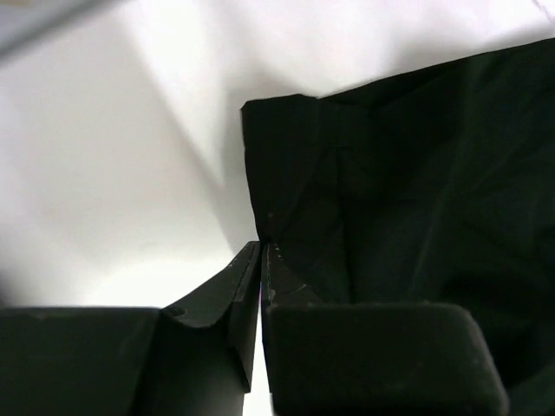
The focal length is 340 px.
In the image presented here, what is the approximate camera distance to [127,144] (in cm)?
16.7

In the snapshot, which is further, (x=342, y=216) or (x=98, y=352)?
(x=342, y=216)

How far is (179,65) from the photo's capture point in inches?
6.42

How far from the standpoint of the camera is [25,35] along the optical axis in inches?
5.88

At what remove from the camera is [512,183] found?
0.699 ft

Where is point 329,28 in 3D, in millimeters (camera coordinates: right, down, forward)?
(26, -95, 173)

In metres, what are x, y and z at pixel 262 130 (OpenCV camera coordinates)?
(-0.009, -0.043, 0.179)

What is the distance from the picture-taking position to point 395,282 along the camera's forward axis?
206 mm

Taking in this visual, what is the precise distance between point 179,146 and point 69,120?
5.1 cm

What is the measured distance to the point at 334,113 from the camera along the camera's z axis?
18.4cm

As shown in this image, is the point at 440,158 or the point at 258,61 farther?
the point at 440,158

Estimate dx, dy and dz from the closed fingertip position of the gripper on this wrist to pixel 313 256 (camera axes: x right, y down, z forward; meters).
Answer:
(0.025, 0.009, 0.044)

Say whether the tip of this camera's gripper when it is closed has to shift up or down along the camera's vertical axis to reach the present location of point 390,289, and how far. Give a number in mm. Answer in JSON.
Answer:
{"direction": "down", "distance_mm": 31}

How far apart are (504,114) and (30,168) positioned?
0.262m

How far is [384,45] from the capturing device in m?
0.181

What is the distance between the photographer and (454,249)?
0.700 feet

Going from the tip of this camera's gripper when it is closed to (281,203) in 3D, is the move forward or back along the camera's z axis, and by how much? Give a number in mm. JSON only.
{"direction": "forward", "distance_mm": 36}

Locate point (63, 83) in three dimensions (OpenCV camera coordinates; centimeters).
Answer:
(-10.0, -6.0, 15.5)

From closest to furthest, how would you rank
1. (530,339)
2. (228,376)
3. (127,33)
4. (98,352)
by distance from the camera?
(98,352) < (228,376) < (127,33) < (530,339)

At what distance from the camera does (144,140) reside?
16.8cm

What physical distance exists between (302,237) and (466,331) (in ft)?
0.515

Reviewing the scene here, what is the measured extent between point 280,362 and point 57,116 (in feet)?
0.572

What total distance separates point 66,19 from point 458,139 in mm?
209

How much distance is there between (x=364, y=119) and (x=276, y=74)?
56mm

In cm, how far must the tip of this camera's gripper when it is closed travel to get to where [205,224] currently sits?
5.1

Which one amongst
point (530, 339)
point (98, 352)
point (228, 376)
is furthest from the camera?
point (530, 339)
